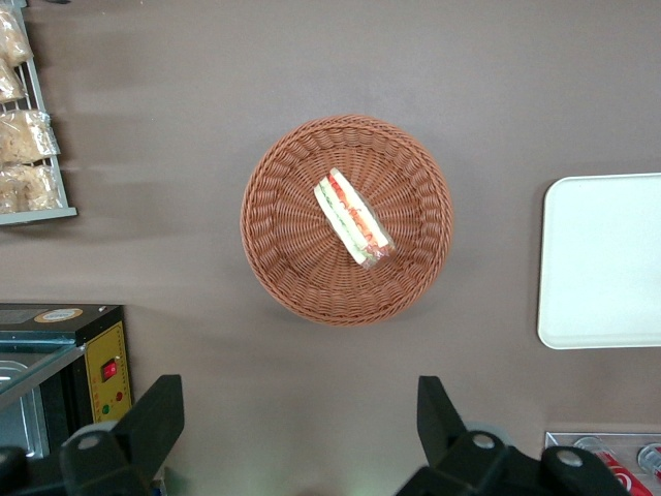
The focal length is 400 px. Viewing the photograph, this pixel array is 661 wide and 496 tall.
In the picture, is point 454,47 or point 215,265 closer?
point 454,47

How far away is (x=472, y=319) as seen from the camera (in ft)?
2.066

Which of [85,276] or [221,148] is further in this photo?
[85,276]

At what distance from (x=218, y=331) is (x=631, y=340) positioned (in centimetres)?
65.3

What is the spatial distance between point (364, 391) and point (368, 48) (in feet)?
1.726

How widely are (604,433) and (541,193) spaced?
1.357 feet

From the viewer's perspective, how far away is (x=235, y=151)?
59.6 cm

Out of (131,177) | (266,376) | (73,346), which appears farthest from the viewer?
(266,376)

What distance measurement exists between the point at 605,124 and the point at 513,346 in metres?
0.354

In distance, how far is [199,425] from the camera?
26.98 inches

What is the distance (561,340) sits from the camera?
625 mm

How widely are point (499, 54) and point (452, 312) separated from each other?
381 millimetres

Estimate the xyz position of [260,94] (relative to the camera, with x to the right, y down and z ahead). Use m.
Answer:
(-0.105, -0.231, 0.580)

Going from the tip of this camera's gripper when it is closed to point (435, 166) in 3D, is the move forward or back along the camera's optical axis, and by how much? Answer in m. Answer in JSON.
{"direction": "forward", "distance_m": 0.368}

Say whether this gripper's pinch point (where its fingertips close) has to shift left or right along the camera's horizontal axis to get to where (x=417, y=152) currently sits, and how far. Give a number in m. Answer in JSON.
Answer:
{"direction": "right", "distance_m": 0.124}

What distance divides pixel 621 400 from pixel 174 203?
0.778 meters

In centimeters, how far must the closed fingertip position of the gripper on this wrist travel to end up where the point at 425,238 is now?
45.0

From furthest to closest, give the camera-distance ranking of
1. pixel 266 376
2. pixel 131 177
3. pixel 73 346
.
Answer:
pixel 266 376 > pixel 131 177 > pixel 73 346

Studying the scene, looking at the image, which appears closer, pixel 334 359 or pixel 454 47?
pixel 454 47

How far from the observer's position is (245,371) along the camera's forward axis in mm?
663

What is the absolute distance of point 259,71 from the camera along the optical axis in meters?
0.574

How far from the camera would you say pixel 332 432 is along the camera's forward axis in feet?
2.222

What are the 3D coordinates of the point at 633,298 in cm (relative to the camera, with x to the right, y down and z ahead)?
(46.0, 6.9, 61.0)

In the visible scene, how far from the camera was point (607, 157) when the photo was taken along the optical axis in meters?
0.576

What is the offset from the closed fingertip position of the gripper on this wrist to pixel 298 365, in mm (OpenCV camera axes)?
(-44, 131, 493)

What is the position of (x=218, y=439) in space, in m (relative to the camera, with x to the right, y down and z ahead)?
(-0.198, 0.322, 0.689)

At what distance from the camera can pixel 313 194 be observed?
58.6cm
